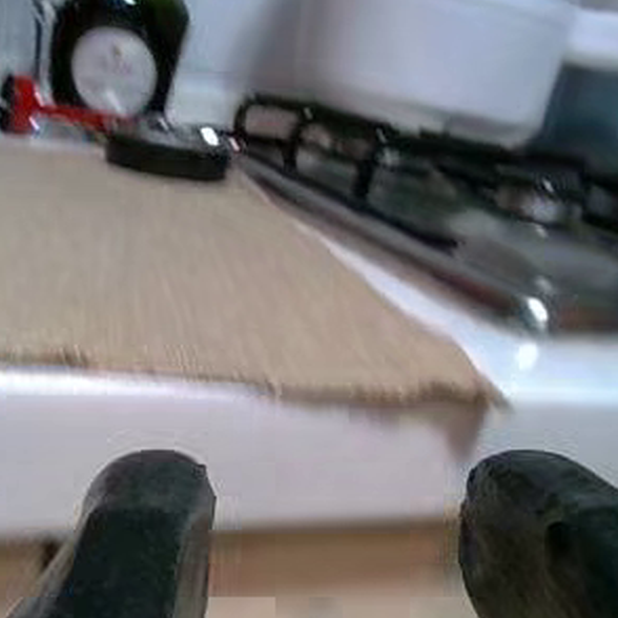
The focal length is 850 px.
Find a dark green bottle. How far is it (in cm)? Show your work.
Location: (118, 34)
Edges: (66, 5), (183, 31)
Apparent size = √((183 − 66)² + (31 − 5)²) = 120 px
Real size ≈ 8.4 cm
Depth = focal length × real size ÷ apparent size = 850 × 8.4 ÷ 120 = 59.5 cm
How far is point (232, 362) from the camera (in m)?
0.201
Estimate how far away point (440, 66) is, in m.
0.554
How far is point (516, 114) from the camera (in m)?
0.586
